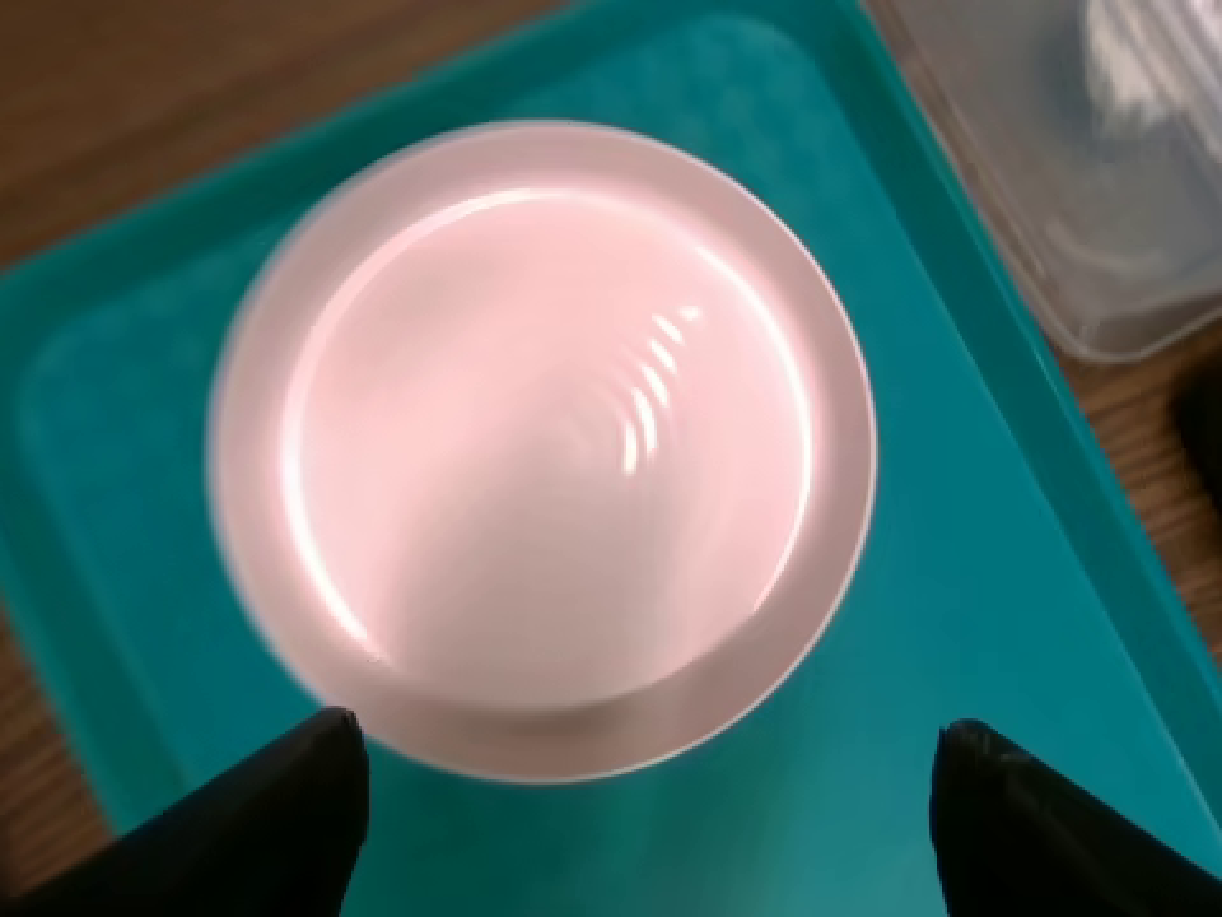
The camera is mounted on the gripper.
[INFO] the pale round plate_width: 19.2cm
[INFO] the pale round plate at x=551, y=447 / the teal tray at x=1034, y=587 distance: 15.8cm
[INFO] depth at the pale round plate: 24.7cm
